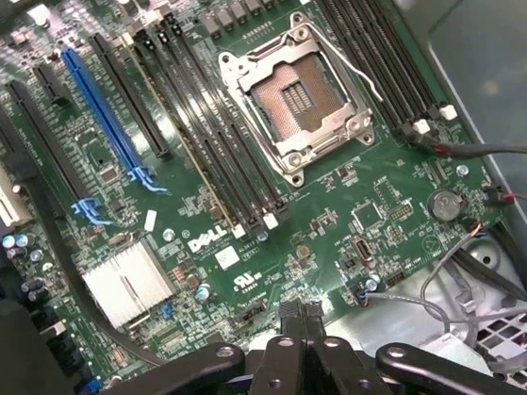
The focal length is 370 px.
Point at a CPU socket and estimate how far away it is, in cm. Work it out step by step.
Position in the image: (293, 90)
Endpoints: (267, 42), (327, 152)
Size in the image = sqrt((327 - 267)**2 + (152 - 42)**2) = 125 px
Real size ~ 8.3 cm
Depth = focal length * real size / size in the image = 370 * 8.3 / 125 = 24.6 cm
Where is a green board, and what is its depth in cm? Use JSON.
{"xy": [364, 191], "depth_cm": 25.3}
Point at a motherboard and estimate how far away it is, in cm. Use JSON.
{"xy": [207, 124], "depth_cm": 24.8}
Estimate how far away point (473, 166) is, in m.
0.257
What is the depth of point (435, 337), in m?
0.269
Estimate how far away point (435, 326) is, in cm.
27.0
